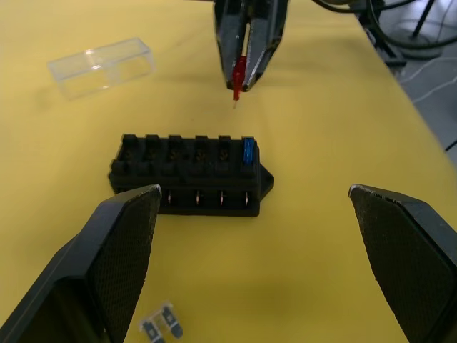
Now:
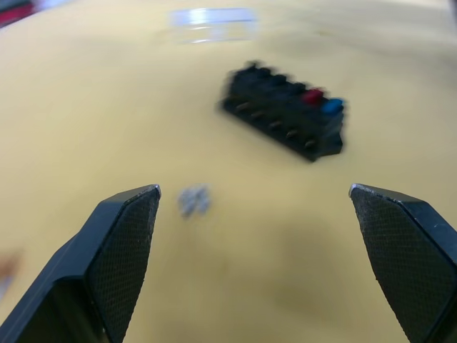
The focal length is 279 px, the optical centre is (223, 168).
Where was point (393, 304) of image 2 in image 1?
on the gripper
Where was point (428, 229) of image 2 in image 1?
on the gripper
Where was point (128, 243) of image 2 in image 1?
on the gripper
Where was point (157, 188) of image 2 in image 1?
on the gripper
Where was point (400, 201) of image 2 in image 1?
on the gripper
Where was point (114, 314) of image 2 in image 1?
on the gripper
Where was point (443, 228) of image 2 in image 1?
on the gripper
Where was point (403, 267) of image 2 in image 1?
on the gripper
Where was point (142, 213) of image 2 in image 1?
on the gripper
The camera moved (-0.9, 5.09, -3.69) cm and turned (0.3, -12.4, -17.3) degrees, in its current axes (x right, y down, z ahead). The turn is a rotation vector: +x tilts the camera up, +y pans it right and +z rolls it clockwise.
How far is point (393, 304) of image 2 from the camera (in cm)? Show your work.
Same point in image 1: it moves with the camera, so can't triangulate
Estimated depth ≈ 7.5 cm
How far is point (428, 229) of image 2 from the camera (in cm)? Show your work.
Same point in image 1: it moves with the camera, so can't triangulate
Estimated depth ≈ 6.5 cm
